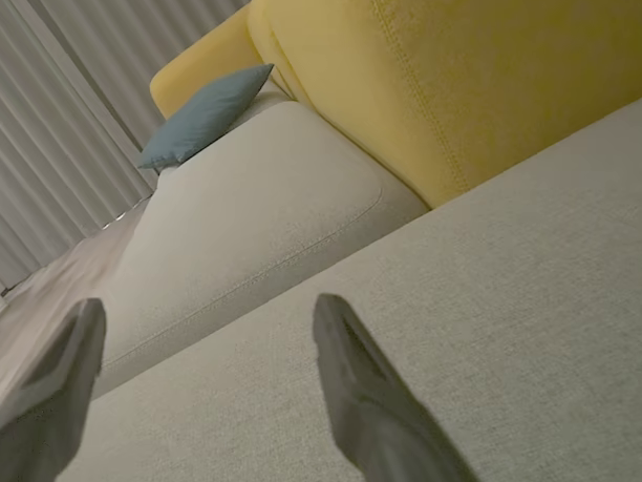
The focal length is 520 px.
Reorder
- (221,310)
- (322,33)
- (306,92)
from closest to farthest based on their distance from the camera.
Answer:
(221,310) < (322,33) < (306,92)

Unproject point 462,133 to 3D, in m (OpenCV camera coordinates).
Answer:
(0.143, -0.111, 0.596)

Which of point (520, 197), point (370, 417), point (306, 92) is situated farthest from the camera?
point (306, 92)

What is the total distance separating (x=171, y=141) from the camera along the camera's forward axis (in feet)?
5.730

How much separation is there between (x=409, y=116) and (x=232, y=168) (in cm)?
59.5

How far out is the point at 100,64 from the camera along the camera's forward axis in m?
3.492

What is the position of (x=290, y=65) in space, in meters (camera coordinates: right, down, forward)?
(-0.102, -0.549, 1.673)

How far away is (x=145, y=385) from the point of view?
18.74 inches

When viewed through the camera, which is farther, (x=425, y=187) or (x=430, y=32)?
(x=425, y=187)

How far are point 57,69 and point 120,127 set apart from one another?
0.592 meters

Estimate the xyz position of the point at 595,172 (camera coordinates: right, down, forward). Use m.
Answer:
(0.187, -0.046, 0.411)

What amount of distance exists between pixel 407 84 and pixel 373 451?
0.547 m

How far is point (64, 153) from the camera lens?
11.920 ft

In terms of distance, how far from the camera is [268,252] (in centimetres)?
68.7

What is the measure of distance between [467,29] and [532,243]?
27.1cm

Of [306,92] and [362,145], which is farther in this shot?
[306,92]

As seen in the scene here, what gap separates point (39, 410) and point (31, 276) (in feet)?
14.245

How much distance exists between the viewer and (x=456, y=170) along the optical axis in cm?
62.1

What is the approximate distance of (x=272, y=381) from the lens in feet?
1.197

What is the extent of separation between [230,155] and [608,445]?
1.146 metres

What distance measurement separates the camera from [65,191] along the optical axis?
3.720 meters

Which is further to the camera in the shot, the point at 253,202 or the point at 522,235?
the point at 253,202

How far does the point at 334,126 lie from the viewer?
3.941 ft
